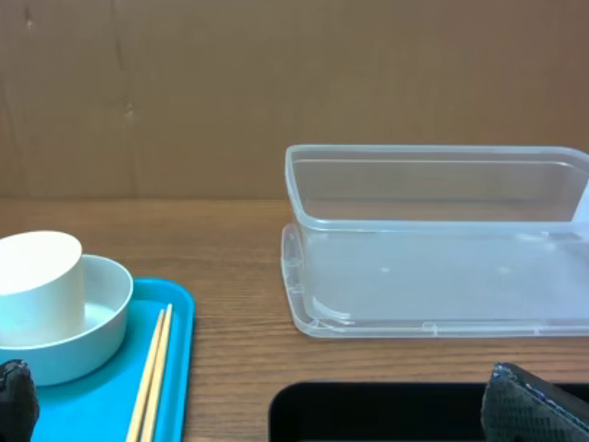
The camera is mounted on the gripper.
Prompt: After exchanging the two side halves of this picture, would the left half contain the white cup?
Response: No

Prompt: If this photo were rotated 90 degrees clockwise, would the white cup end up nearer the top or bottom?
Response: Top

